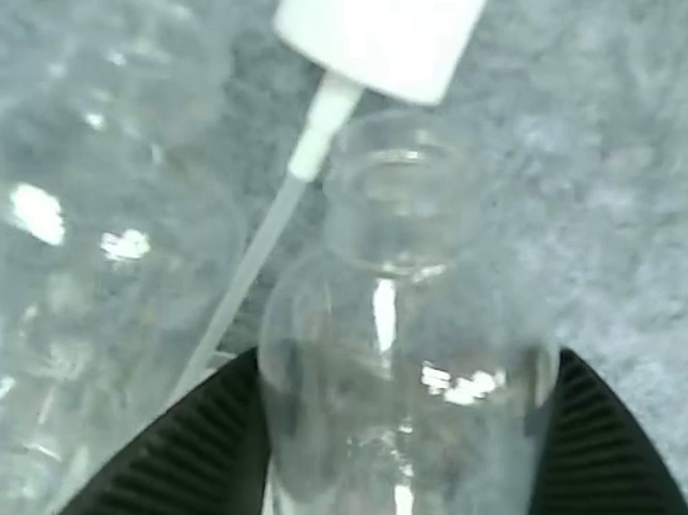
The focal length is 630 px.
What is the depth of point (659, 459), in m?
0.092
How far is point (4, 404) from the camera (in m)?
0.134
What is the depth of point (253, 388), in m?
0.108
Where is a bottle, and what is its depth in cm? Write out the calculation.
Position in the image: (408, 364)
Opposite edges: (260, 342), (544, 339)
Apparent span = sqrt((544 - 260)^2 + (342 - 339)^2) = 284 px
Real span ≈ 5.1 cm
Distance = focal length * real span / apparent span = 630 * 5.1 / 284 = 11.3 cm
